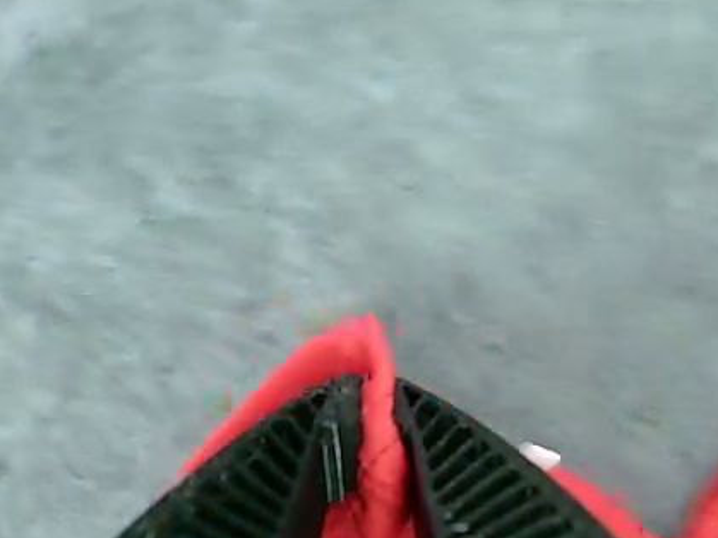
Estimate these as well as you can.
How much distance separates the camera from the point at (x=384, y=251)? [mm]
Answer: 186 mm
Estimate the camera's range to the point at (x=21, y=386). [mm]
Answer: 172 mm
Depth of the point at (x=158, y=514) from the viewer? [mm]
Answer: 96 mm
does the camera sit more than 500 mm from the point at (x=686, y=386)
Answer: no
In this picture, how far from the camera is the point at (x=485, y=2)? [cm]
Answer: 18.3 cm
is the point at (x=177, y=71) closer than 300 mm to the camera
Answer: yes
